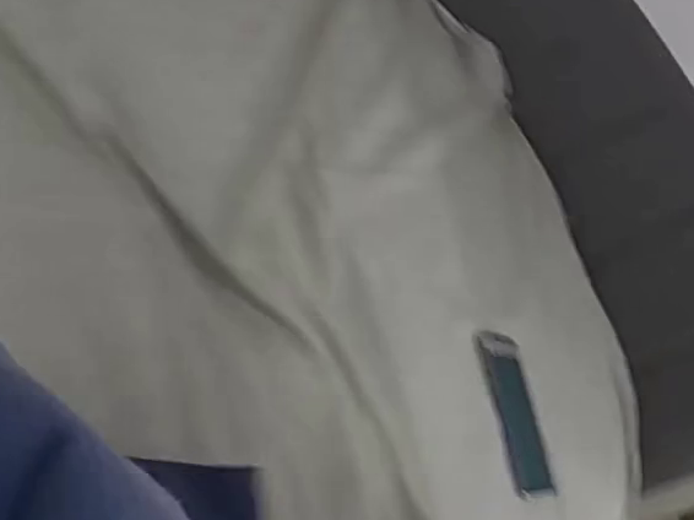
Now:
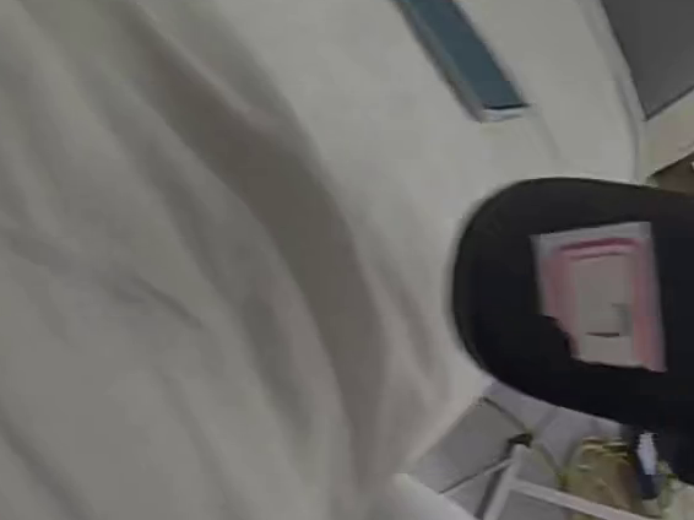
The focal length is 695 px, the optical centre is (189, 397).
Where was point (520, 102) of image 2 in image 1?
[550, 486]
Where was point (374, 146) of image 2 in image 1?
[464, 516]
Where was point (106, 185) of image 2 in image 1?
out of view
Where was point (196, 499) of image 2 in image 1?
out of view
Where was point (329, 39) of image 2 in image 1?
[459, 448]
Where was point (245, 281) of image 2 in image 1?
out of view
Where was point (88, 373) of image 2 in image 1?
out of view
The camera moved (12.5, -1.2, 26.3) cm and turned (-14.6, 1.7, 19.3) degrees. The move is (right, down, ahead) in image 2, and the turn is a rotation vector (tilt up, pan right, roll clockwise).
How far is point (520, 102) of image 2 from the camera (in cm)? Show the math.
Same point in image 1: (550, 486)
Lens distortion: too large to triangulate
Depth by eye ≈ 37.3 cm
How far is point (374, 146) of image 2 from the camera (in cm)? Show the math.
Same point in image 1: (464, 516)
Lens distortion: too large to triangulate
Depth by eye ≈ 25.8 cm
